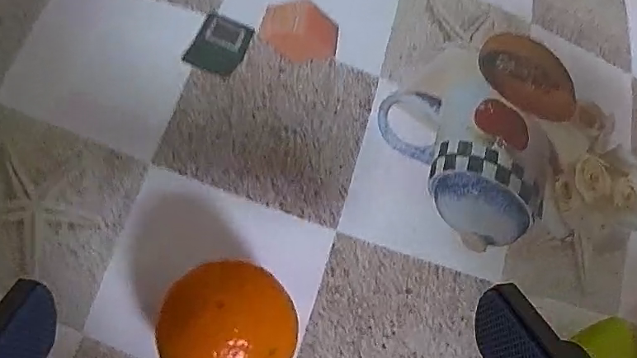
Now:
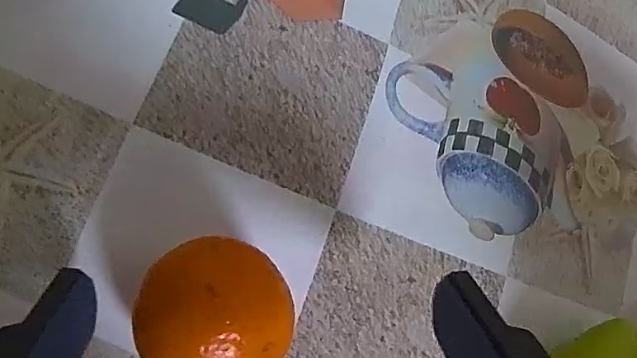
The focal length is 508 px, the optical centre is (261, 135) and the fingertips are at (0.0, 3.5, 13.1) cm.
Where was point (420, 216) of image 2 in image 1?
[415, 233]
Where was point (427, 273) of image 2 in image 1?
[423, 284]
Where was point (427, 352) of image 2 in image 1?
[427, 356]
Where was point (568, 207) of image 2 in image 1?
[559, 215]
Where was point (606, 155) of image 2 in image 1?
[596, 163]
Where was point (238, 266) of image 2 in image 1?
[244, 282]
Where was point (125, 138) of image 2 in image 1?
[145, 176]
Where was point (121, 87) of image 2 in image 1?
[138, 131]
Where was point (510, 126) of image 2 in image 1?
[498, 144]
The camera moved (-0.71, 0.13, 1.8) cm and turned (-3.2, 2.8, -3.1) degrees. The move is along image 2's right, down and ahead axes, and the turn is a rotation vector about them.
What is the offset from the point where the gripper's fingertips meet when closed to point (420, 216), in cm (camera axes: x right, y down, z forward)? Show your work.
Match in image 1: (415, 233)
Lens distortion: small
Corrected for the turn = (415, 233) rotated by (3.2, -2.8, 3.1) degrees = (382, 210)
Parallax in x = 382 - 420 = -38 px
Pixels from centre = 382 - 261 = 121 px
Depth = (focal length × move right - pixels from centre × move ahead) / parallax = (508 × (-0.71) - 121 × 1.8) / (-38) = (-360.68 - 217.8) / (-38) = -578.48 / (-38) = 15.2 cm
Right of the camera ≈ 5.0 cm
Down from the camera ≈ 2.5 cm
From the fingertips = (right, down, depth) - fingertips = (5.0, 2.5, 15.2) - (0.0, 3.5, 13.1) = (5.0, -1.0, 2.1) cm
Between the fingers? no
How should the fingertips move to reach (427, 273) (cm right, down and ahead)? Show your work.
Match in image 1: (423, 284)
Lens distortion: large, but it mostly cancels out here
Corrected for the turn = (423, 284) rotated by (3.2, -2.8, 3.1) degrees = (387, 259)
Parallax in x = 387 - 427 = -40 px
Pixels from centre = 387 - 261 = 126 px
Depth = (focal length × move right - pixels from centre × move ahead) / parallax = (508 × (-0.71) - 126 × 1.8) / (-40) = (-360.68 - 226.8) / (-40) = -587.48 / (-40) = 14.7 cm
Right of the camera ≈ 5.1 cm
Down from the camera ≈ 4.3 cm
From the fingertips = (right, down, depth) - fingertips = (5.1, 4.3, 14.7) - (0.0, 3.5, 13.1) = (5.1, 0.8, 1.6) cm
Between the fingers? no
